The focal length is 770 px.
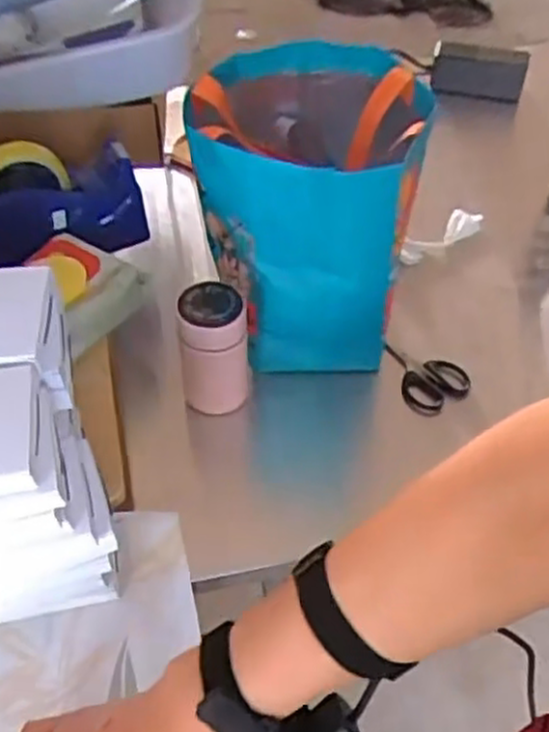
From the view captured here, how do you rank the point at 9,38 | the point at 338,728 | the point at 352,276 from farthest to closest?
1. the point at 9,38
2. the point at 352,276
3. the point at 338,728

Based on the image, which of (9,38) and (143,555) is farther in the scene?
(9,38)

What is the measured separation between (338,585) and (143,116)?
0.706m

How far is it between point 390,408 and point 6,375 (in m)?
0.463

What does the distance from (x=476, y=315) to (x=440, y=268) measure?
0.072 meters

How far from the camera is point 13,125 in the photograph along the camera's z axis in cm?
92.1

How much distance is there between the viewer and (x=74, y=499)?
51.0cm

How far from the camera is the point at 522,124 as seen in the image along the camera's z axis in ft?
4.175

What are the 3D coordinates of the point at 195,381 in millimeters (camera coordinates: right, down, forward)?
(-84, 17, 813)

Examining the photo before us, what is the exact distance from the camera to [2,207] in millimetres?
786

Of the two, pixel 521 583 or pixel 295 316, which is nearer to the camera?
pixel 521 583

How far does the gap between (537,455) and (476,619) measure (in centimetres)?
8.8

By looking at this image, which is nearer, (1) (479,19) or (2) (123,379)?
(2) (123,379)

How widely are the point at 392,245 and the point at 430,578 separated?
407mm

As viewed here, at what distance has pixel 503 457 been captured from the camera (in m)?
0.352

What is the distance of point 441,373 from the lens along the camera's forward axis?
2.665ft

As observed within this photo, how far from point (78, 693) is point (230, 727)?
0.199 meters

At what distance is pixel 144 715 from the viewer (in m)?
0.420

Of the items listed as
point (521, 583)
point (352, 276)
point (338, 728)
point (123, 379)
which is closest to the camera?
point (521, 583)

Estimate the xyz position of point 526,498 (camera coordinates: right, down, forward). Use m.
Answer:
(0.111, 0.059, 0.340)

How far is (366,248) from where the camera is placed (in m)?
0.711

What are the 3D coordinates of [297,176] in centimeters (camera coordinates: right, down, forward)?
(1.9, -15.4, 64.3)

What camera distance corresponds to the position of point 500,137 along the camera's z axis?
1.278m
